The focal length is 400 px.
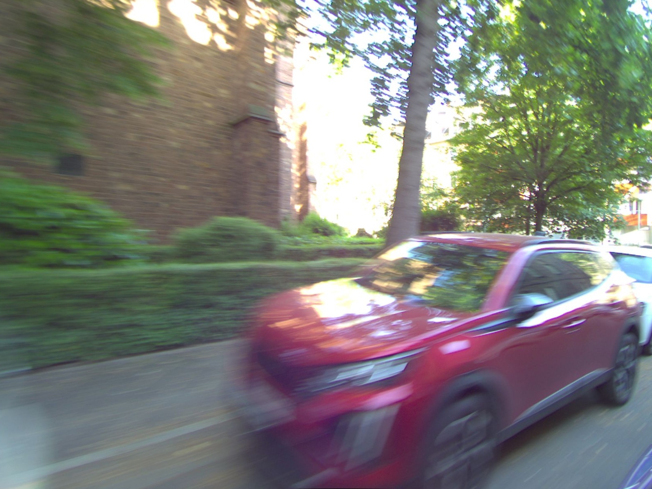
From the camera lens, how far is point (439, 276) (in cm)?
435

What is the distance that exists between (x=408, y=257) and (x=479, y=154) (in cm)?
1563

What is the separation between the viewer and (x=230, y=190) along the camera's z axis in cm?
1360

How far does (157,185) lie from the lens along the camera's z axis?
12214 mm

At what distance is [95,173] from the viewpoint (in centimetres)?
1121

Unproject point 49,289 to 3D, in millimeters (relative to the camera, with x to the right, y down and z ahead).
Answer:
(-2773, 432, 4193)

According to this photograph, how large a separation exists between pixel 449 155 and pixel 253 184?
8.23m

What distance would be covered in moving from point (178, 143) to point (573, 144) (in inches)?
558

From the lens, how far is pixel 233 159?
44.2 feet

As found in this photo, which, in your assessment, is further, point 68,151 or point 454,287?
point 68,151

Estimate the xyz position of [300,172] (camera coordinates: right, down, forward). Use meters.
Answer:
(-1.67, -4.58, 26.83)

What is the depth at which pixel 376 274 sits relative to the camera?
3607mm

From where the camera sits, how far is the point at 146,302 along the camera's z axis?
486cm

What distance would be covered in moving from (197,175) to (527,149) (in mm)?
12483

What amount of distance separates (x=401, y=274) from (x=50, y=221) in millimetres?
4193

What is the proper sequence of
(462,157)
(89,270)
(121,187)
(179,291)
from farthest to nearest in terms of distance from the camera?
(462,157) → (121,187) → (179,291) → (89,270)

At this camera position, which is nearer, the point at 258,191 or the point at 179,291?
the point at 179,291

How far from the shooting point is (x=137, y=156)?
11.9 meters

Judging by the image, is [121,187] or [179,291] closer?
[179,291]

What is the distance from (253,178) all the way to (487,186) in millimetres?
10076

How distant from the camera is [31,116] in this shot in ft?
17.6

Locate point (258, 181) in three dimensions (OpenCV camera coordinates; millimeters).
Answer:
(-2127, -1940, 12897)

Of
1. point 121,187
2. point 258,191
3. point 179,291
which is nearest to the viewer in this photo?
point 179,291
